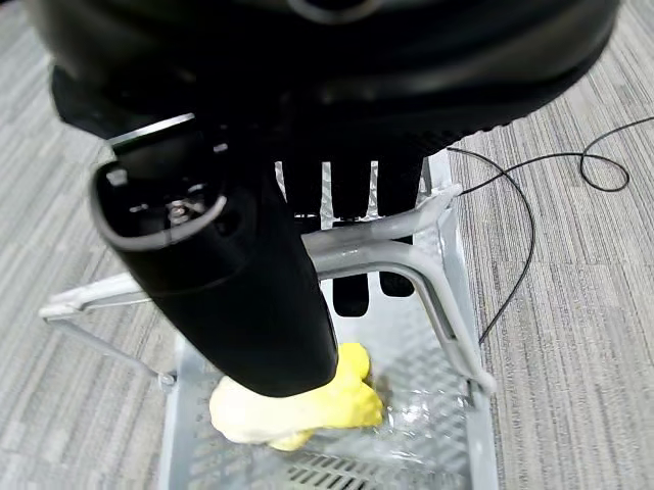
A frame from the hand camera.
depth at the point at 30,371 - 74.6 centimeters
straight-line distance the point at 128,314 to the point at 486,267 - 88.1 centimeters
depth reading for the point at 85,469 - 61.0 centimeters
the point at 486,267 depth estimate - 69.9 centimeters
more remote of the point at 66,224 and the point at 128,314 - the point at 66,224
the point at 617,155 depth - 79.1 centimeters
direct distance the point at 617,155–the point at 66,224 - 162.7 centimeters
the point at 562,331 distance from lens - 61.0 centimeters
